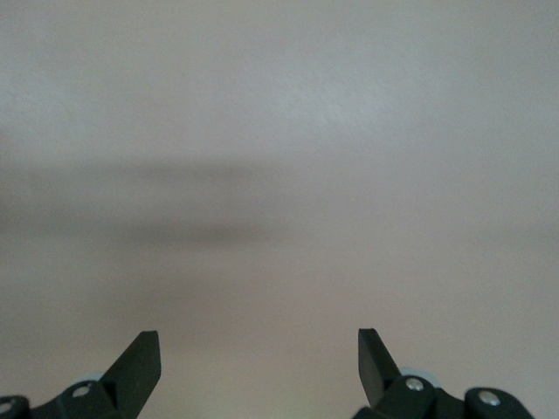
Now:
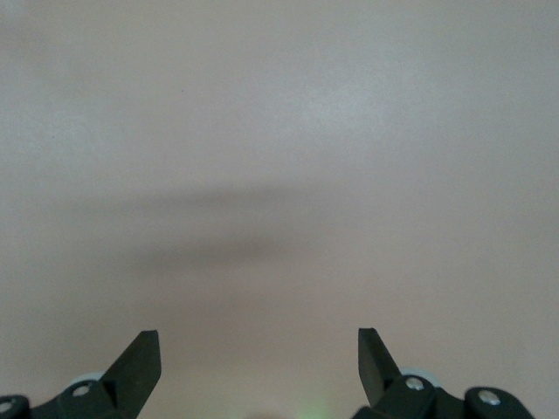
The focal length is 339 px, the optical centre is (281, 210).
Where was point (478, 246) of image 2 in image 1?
[488, 273]
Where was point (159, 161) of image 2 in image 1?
[148, 153]
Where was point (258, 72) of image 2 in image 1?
[272, 60]
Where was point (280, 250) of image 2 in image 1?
[278, 262]
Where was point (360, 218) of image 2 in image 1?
[368, 235]
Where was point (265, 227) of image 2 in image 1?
[264, 236]
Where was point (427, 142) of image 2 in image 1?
[450, 159]
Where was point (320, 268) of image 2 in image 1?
[320, 285]
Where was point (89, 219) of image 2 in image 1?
[60, 212]
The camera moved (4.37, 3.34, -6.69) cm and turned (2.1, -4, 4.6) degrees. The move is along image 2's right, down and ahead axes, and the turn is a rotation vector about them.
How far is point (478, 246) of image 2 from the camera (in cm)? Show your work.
Same point in image 1: (488, 273)
Lens distortion: small
Corrected for the turn = (488, 273) rotated by (-2.1, 4, -4.6) degrees = (529, 271)
Shift in x = 529 − 478 = 51 px
Pixels from centre = 529 − 281 = 248 px
Depth = (focal length × move right − pixels from centre × move ahead) / shift = (339 × 4.37 − 248 × (-6.69)) / 51 = (1481.43 − (-1659.12)) / 51 = 3140.55 / 51 = 61.6 cm
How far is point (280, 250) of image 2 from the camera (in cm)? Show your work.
Same point in image 1: (278, 262)
Lens distortion: small
Corrected for the turn = (278, 262) rotated by (-2.1, 4, -4.6) degrees = (306, 274)
Shift in x = 306 − 280 = 26 px
Pixels from centre = 306 − 281 = 25 px
Depth = (focal length × move right − pixels from centre × move ahead) / shift = (339 × 4.37 − 25 × (-6.69)) / 26 = (1481.43 − (-167.25)) / 26 = 1648.68 / 26 = 63.4 cm
